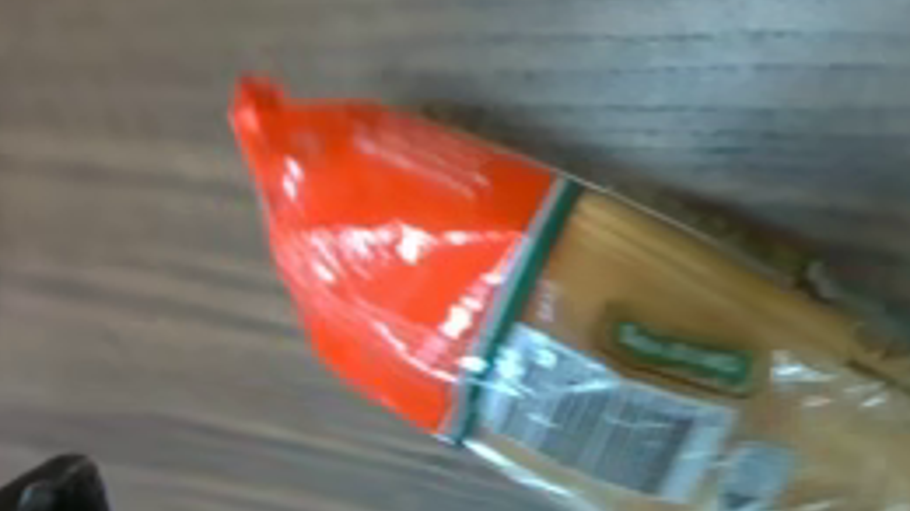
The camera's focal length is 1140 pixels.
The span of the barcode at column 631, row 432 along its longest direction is 4.3 cm.
